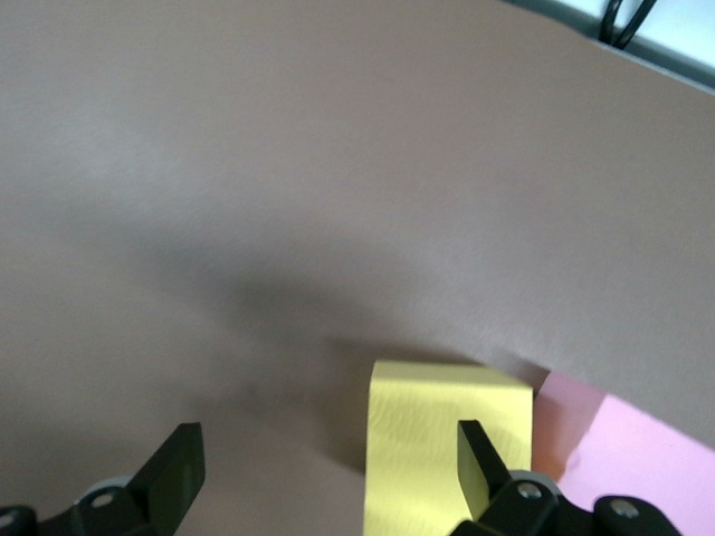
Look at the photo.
- If the yellow block at (x=441, y=448) should be pushed away from the pink block at (x=632, y=448), do the fingers go on its left or right side in the camera image?
- right
- Taking error as where the robot ended minus where it should be, in image x increasing rightward: if it should be at the pink block at (x=632, y=448) but ended at the yellow block at (x=441, y=448), is the error negative or positive?
- negative
